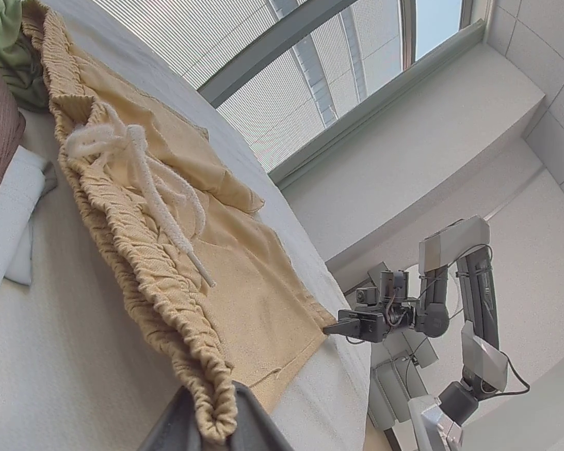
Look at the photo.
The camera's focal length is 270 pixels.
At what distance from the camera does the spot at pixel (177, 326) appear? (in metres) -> Close to 0.08 metres.
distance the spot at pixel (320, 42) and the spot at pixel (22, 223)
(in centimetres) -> Around 194 centimetres, point to point.
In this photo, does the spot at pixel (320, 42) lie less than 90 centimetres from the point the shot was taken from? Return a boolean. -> false
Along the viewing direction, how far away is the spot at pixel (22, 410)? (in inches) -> It's 2 inches away.
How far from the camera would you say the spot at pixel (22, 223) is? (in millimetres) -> I'd say 83 millimetres.
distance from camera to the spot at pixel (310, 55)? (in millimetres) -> About 1625 millimetres from the camera.
